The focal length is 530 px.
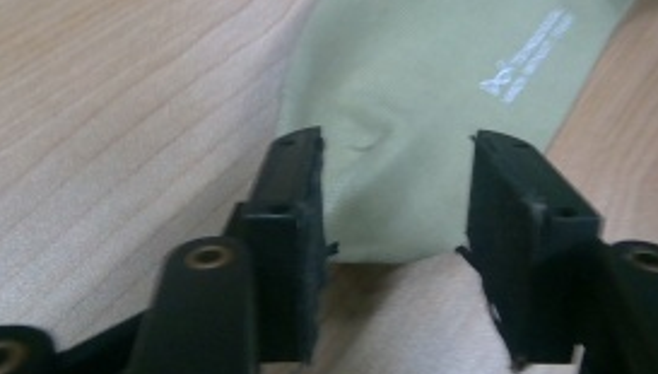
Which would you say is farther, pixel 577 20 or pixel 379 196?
pixel 577 20

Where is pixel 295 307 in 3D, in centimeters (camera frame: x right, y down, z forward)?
(-0.5, 1.8, 7.8)

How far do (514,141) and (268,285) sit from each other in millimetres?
51

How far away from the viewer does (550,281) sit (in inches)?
2.91

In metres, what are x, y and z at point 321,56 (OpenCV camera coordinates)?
(-0.002, -0.036, 0.142)

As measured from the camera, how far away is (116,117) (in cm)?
13.1

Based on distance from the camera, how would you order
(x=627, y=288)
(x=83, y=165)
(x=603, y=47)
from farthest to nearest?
(x=603, y=47)
(x=83, y=165)
(x=627, y=288)

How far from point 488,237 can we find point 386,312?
0.140 feet

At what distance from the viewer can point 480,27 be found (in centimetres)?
15.8

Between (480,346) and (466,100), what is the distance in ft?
0.219

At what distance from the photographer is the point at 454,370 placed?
123mm

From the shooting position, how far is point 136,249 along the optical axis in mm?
121

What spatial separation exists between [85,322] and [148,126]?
0.047 metres

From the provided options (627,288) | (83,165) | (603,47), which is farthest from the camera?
(603,47)

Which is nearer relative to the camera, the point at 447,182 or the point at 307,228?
the point at 307,228

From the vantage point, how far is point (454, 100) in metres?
0.147

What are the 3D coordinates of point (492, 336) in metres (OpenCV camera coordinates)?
(0.040, 0.036, 0.127)

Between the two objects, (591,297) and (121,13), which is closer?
(591,297)

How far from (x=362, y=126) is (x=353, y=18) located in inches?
1.42

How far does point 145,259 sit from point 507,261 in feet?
0.260

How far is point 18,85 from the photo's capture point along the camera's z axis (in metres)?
0.130

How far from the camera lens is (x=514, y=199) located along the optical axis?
0.258 feet

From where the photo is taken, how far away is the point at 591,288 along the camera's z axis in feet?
0.233
